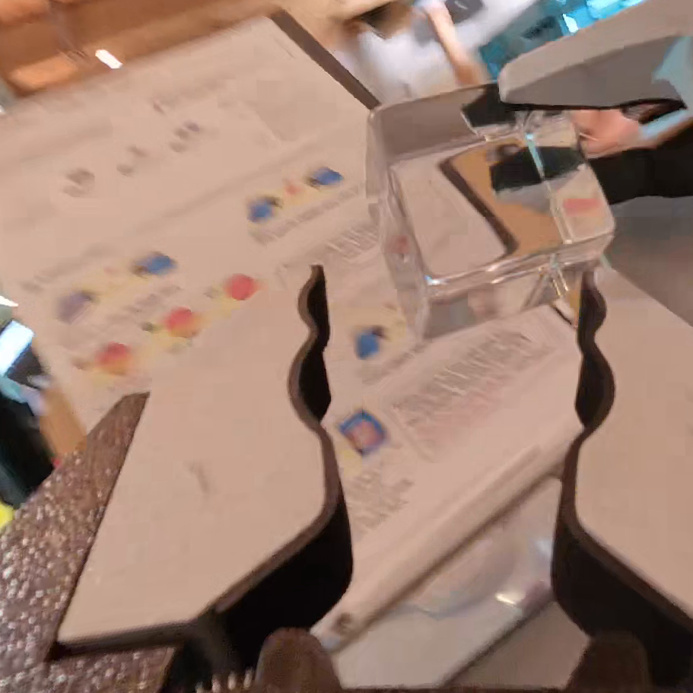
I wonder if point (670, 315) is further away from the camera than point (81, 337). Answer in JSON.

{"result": false}

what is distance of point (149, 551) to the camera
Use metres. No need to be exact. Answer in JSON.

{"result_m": 0.07}

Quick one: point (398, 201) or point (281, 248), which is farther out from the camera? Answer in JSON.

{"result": "point (281, 248)"}

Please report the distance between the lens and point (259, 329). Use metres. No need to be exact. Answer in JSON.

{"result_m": 0.11}

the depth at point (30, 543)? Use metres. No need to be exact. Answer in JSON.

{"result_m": 0.08}

